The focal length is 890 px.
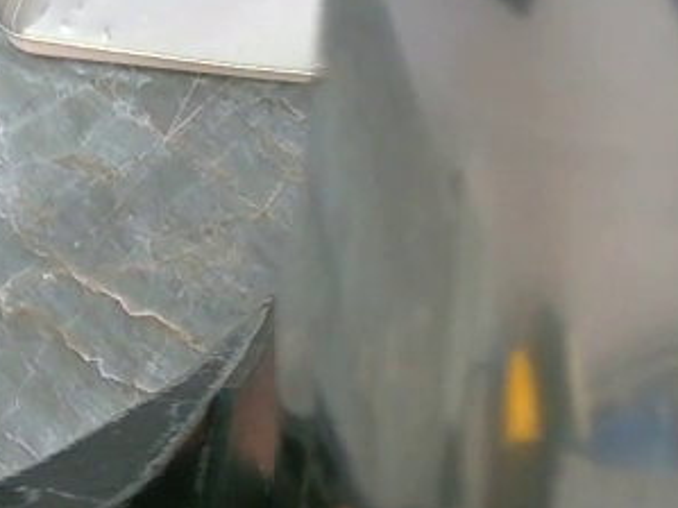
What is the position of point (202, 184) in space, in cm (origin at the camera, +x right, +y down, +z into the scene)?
(-4.8, -2.5, 32.4)

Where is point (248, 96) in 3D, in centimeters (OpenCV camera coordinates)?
(-3.4, -6.1, 34.2)

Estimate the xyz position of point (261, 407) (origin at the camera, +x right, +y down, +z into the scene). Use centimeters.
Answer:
(-1.0, 2.1, 12.6)

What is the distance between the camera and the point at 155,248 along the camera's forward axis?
1.027 feet

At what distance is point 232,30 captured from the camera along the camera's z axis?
35.4 centimetres

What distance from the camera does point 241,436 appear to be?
111 mm

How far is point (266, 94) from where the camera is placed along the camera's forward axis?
1.124 ft

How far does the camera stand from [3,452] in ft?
0.93

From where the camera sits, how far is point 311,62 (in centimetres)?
34.6

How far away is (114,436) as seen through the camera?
96mm

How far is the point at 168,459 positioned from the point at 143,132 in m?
0.26

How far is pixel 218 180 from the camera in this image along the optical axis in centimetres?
32.5

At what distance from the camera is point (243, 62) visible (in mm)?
347
